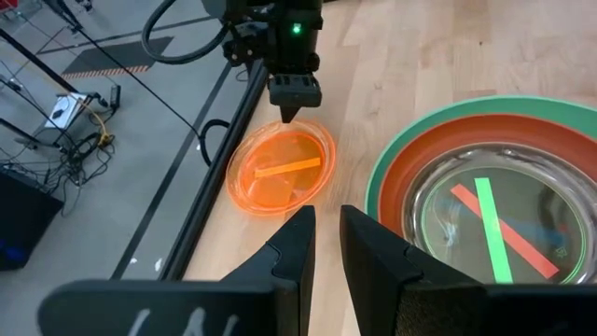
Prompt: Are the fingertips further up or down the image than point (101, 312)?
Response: Up

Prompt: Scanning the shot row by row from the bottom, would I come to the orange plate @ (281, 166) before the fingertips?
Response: No

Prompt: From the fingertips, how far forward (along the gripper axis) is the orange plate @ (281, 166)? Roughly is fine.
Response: ~0.30 meters

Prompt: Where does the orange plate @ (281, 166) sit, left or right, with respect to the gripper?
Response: Left

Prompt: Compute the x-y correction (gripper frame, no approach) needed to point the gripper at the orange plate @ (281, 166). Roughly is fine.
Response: Left by 0.04 meters and down by 0.08 meters

